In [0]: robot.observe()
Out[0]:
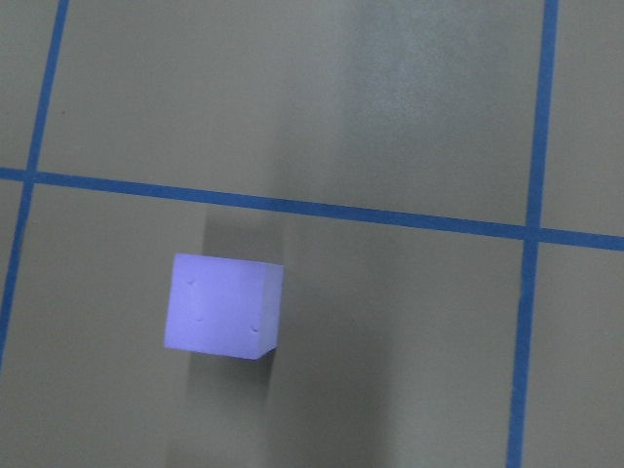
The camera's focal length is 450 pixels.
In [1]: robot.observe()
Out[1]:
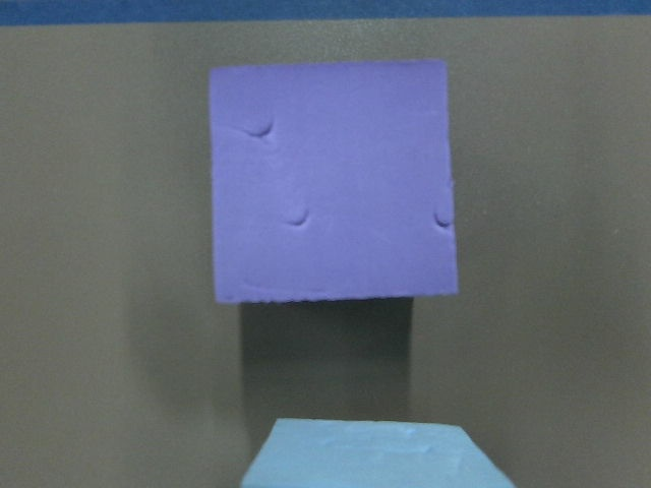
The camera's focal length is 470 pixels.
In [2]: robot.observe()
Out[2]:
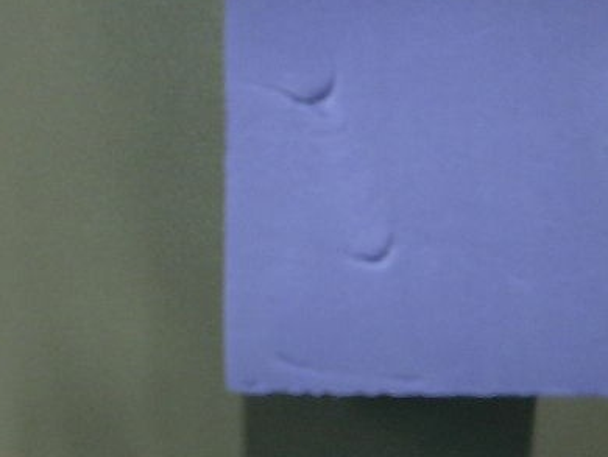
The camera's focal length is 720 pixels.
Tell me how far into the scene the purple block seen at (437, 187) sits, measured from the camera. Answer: 4.0 inches.
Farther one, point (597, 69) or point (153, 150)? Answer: Point (153, 150).
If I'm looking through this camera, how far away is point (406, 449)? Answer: 6.2 inches.
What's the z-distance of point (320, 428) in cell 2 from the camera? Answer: 6.3 inches.
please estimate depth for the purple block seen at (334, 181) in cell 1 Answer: 4.7 inches.
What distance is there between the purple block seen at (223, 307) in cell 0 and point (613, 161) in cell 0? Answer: 11.4 inches.
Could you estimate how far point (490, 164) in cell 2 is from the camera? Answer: 4.0 inches.
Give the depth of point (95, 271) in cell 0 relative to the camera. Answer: 14.3 inches.
